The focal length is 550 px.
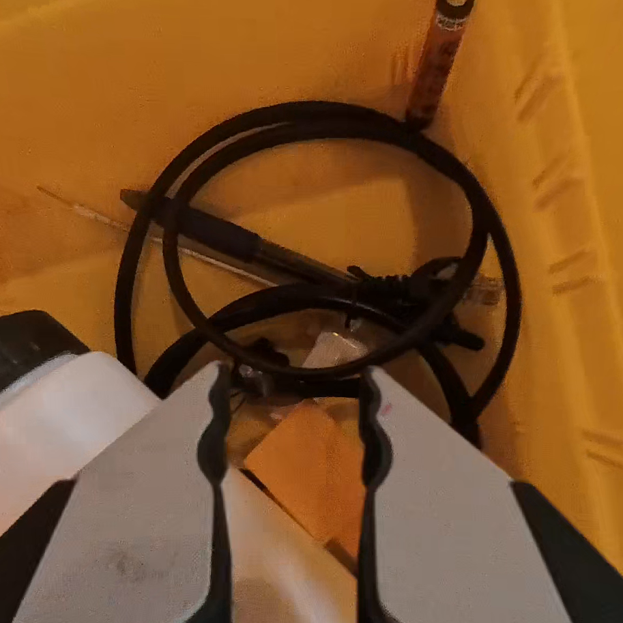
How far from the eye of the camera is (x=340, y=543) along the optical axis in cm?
17.0

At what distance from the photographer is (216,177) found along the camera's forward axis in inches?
8.64

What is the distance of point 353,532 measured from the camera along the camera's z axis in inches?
6.68

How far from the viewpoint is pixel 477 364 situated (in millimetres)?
206

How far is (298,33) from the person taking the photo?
180 mm

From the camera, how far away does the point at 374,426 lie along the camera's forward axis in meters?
0.107

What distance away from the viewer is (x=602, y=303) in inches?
5.39

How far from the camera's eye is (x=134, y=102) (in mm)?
189

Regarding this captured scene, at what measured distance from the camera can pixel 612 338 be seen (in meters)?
0.135
